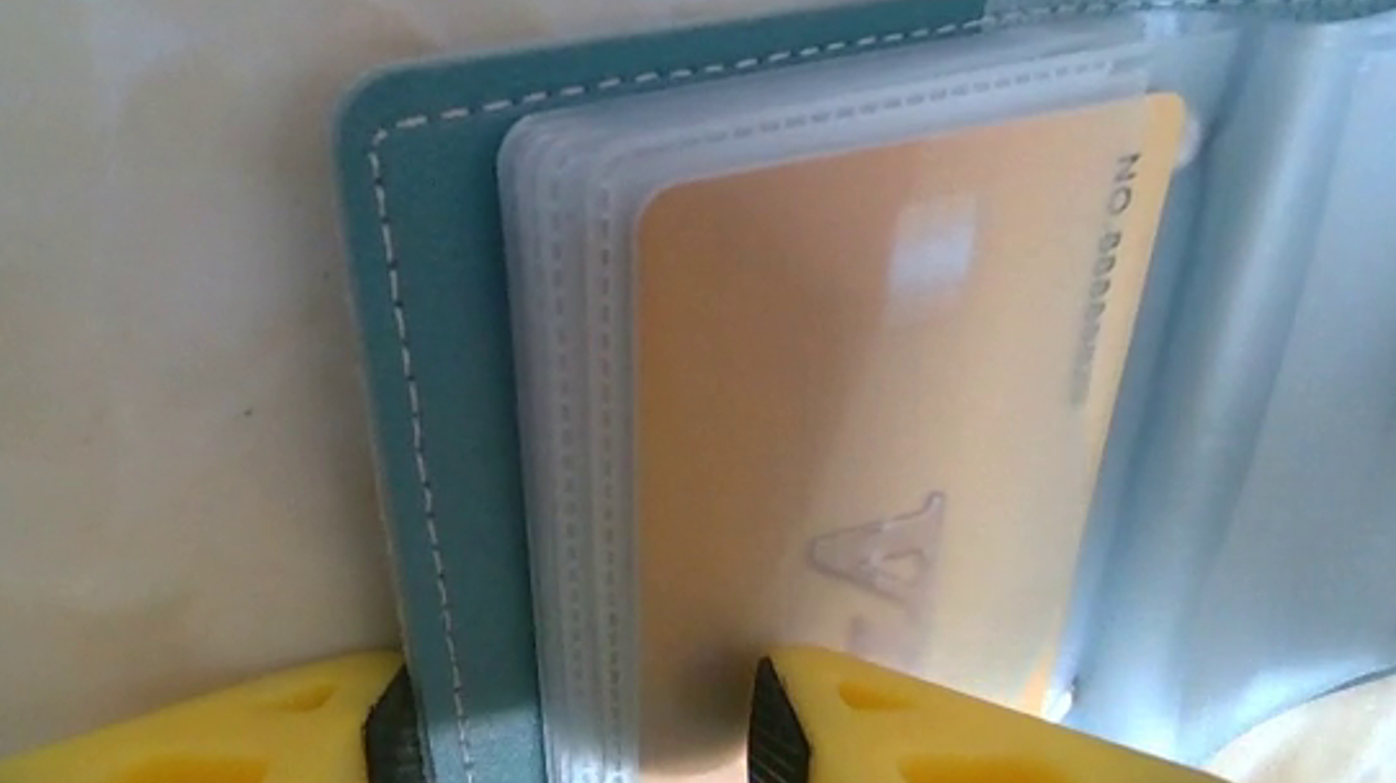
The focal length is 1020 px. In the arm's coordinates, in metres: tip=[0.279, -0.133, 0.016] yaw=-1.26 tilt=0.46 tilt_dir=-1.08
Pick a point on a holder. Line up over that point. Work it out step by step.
Holder: pixel (433, 467)
Going straight down, the gripper lands at: (584, 690)
Error right in the image ≈ -0.014 m
Error up in the image ≈ 0.026 m
Image right, in the arm's axes = (cos(yaw), sin(yaw)) = (cos(-1.26), sin(-1.26)) = (0.306, -0.952)
Image up, in the arm's axes = (-sin(yaw), cos(yaw)) = (0.952, 0.306)
Move = error right * image right + error up * image up = -0.014 * (0.306, -0.952) + 0.026 * (0.952, 0.306) = (0.020, 0.021) m
New position = tip + move = (0.279, -0.133) + (0.020, 0.021) = (0.299, -0.112) m
Length of the move = sqrt(0.020^2 + 0.021^2) = 0.029 m
Lined up to begin with (within 0.02 m)? 0.029 >= 0.02, so no
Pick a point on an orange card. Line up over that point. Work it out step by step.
Orange card: pixel (877, 467)
Going straight down, the gripper lands at: (584, 690)
Error right in the image ≈ 0.024 m
Error up in the image ≈ 0.023 m
Image right, in the arm's axes = (cos(yaw), sin(yaw)) = (cos(-1.26), sin(-1.26)) = (0.306, -0.952)
Image up, in the arm's axes = (-sin(yaw), cos(yaw)) = (0.952, 0.306)
Move = error right * image right + error up * image up = 0.024 * (0.306, -0.952) + 0.023 * (0.952, 0.306) = (0.029, -0.016) m
New position = tip + move = (0.279, -0.133) + (0.029, -0.016) = (0.308, -0.149) m
Length of the move = sqrt(0.029^2 + (-0.016)^2) = 0.033 m
Lined up to begin with (within 0.02 m)? 0.033 >= 0.02, so no
